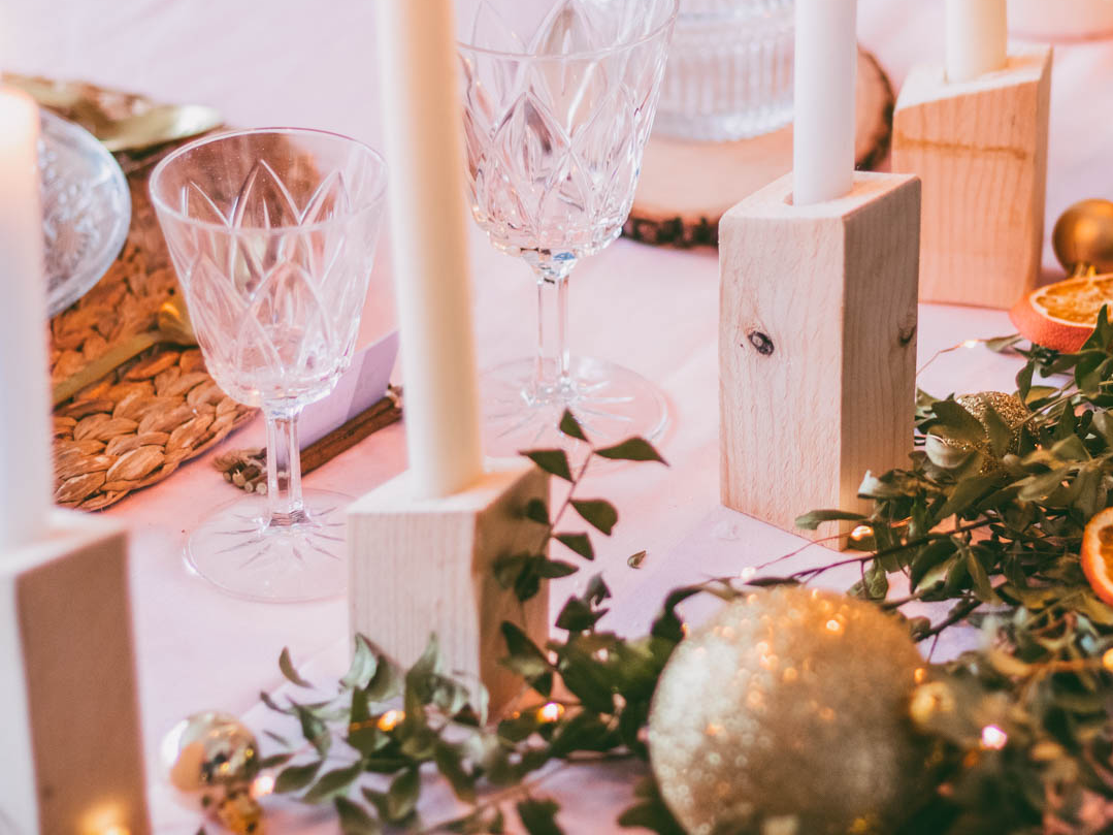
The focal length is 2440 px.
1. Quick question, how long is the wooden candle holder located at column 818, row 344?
Somewhere around 0.108 m.
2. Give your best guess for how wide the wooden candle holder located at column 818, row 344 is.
My estimate is 0.058 m.
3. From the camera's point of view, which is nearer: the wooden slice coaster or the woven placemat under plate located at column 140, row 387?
The woven placemat under plate, it seems.
